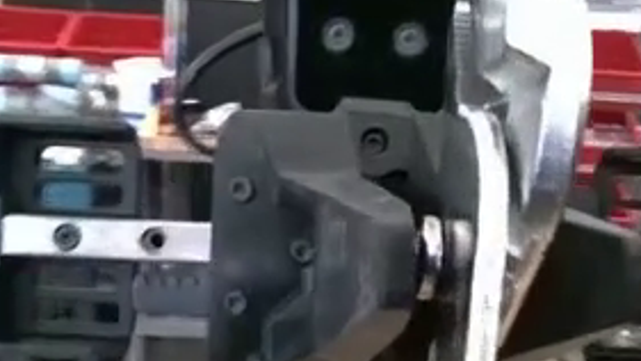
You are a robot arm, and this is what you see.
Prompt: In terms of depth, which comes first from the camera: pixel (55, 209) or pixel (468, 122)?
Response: pixel (468, 122)

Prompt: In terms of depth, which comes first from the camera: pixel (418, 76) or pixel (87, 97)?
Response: pixel (418, 76)

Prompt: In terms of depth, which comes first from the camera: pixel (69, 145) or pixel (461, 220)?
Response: pixel (461, 220)

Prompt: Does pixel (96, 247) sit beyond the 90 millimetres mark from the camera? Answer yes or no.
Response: yes

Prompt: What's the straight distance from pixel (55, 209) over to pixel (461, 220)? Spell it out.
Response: one hundred seventeen millimetres

